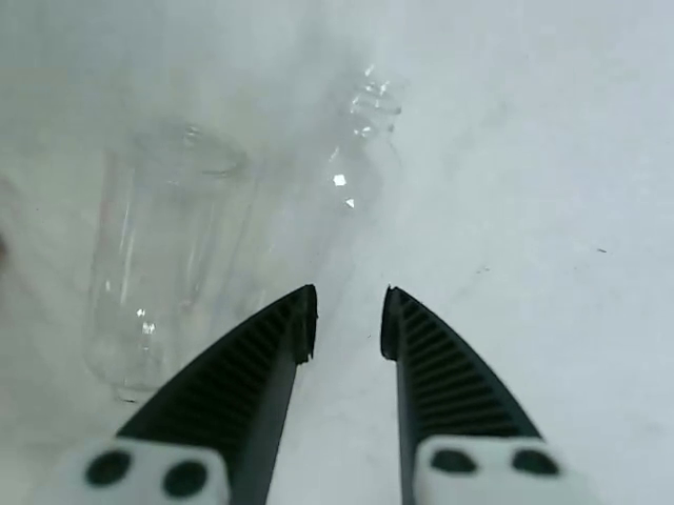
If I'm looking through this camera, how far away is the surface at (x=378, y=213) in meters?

0.169

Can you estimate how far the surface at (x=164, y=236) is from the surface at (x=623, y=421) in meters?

0.210

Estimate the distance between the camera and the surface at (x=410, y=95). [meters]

0.150

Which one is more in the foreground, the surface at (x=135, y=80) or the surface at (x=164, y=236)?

surface at (x=135, y=80)

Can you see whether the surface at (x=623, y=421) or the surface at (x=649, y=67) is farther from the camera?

surface at (x=623, y=421)

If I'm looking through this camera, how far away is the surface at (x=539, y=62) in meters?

0.144

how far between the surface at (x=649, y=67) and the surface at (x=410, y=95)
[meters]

0.072

